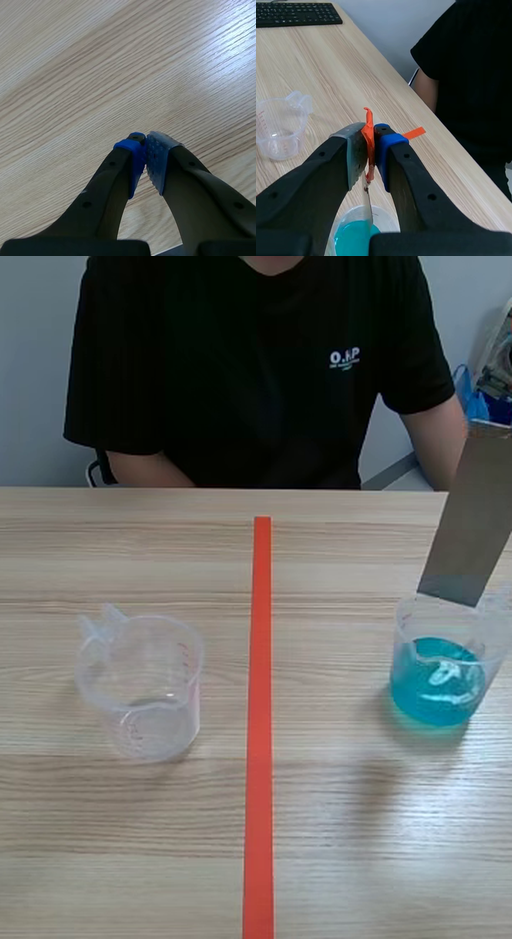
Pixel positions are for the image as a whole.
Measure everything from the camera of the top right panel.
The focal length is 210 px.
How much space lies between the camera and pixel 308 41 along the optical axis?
2.087 feet

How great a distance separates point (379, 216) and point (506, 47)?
1.520 feet

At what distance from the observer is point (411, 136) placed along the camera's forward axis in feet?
1.664

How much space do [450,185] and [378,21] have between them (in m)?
0.701

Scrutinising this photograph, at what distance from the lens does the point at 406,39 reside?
88.1 cm

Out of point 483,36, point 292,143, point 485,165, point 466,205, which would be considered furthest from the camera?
point 485,165

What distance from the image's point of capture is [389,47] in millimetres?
916

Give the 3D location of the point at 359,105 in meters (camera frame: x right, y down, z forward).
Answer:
(-0.061, -0.057, 0.529)

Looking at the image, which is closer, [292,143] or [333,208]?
[333,208]

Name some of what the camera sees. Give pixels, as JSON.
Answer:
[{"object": "plate", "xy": [368, 205]}, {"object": "beaker", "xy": [342, 220]}]

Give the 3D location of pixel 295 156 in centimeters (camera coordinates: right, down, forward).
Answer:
(-17.2, 5.6, 41.1)

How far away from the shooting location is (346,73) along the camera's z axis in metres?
0.590

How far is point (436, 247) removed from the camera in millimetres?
42

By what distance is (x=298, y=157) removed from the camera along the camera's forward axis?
412 millimetres

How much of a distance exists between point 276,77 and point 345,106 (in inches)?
7.41

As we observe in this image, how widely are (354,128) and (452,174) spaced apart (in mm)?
406

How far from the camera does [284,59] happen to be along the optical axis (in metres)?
0.566

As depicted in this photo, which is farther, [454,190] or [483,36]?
[483,36]
